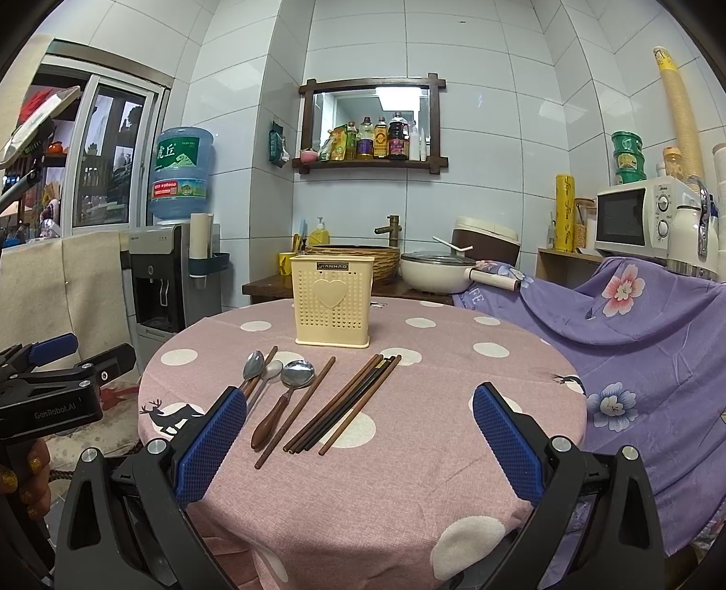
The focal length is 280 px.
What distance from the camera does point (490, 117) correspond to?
3.716ft

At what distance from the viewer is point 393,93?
1212 mm

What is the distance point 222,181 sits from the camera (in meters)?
1.05

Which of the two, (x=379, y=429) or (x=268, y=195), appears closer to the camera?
(x=379, y=429)

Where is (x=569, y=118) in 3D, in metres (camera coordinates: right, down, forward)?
(1.096, -0.950, 0.977)

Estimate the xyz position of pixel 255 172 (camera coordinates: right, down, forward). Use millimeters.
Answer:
(-444, -515, 1045)

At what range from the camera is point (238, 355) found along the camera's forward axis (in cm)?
43.2

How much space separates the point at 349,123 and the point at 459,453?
140.2 centimetres

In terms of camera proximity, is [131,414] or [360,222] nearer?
[131,414]

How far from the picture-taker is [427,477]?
7.91 inches

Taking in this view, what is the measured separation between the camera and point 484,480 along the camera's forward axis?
189 millimetres

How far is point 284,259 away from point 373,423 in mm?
1112

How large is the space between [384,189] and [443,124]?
46.6 cm

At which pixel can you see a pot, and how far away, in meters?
(434,271), 0.913 meters

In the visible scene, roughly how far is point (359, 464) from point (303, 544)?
96mm

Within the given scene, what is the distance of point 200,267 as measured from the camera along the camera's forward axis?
0.90 m

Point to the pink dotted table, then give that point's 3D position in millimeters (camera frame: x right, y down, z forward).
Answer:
(407,456), at (41, 149, 230)

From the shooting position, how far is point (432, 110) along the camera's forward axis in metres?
1.16

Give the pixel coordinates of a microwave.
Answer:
(638,216)

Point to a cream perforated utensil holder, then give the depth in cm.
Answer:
[333,301], 47.4 cm

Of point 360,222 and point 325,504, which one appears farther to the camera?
point 360,222
